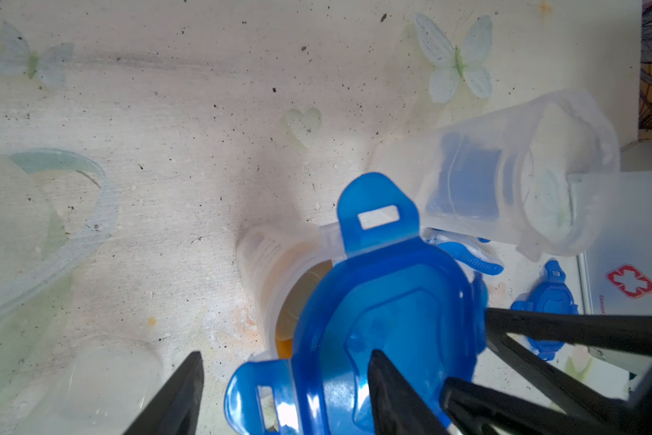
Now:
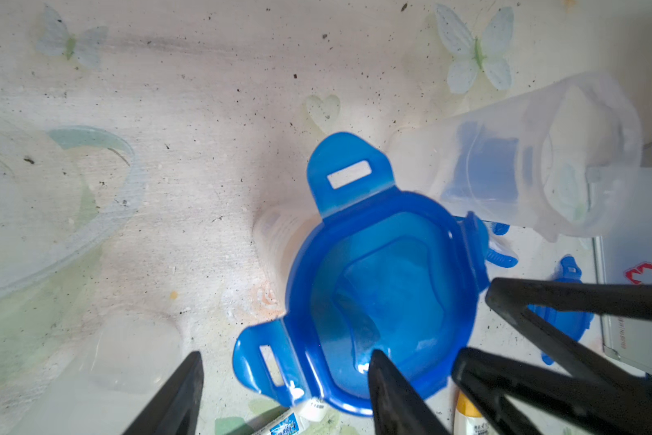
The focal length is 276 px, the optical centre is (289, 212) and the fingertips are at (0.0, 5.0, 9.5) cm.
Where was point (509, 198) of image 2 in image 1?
[491, 216]
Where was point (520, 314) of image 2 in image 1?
[501, 342]
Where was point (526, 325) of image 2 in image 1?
[507, 352]
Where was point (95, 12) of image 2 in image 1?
[59, 28]
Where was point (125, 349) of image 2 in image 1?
[100, 381]
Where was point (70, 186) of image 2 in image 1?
[36, 212]
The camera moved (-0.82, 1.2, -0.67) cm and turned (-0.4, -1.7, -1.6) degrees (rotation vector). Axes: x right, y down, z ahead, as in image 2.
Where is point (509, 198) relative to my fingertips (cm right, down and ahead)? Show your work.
In image 1: (491, 216)
Lens distortion: small
Without the rotation = (491, 216) rotated by (0.4, 1.7, 1.6) degrees = (504, 220)
Disparity in y = 220 - 198 = 22 px
Pixels from centre = 220 - 212 = 8 px
Depth = (focal length * move down - pixels from centre * move ahead) / disparity = (276 * 1.2 - 8 * (-0.67)) / 22 = (331.2 - (-5.36)) / 22 = 336.56 / 22 = 15.3 cm
Right of the camera = (x - centre x) * depth / focal length = (509 - 289) * 15.3 / 276 = 12.2 cm
Down from the camera = (y - centre y) * depth / focal length = (198 - 212) * 15.3 / 276 = -0.8 cm
Offset = (right, down, depth) - fingertips = (12.2, -0.8, 15.3) - (0.0, 5.0, 9.5) = (12.2, -5.8, 5.8) cm
Between the fingers? no
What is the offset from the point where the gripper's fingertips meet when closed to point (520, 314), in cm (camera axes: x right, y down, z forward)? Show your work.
In image 1: (501, 342)
Lens distortion: small
Without the rotation = (501, 342) rotated by (0.4, 1.7, 1.6) degrees = (510, 349)
Disparity in y = 349 - 314 = 35 px
Pixels from centre = 349 - 212 = 137 px
Depth = (focal length * move down - pixels from centre * move ahead) / disparity = (276 * 1.2 - 137 * (-0.67)) / 35 = (331.2 - (-91.79)) / 35 = 422.99 / 35 = 12.1 cm
Right of the camera ≈ 10.2 cm
Down from the camera ≈ 4.2 cm
Offset = (right, down, depth) - fingertips = (10.2, 4.2, 12.1) - (0.0, 5.0, 9.5) = (10.2, -0.8, 2.6) cm
Between the fingers? no
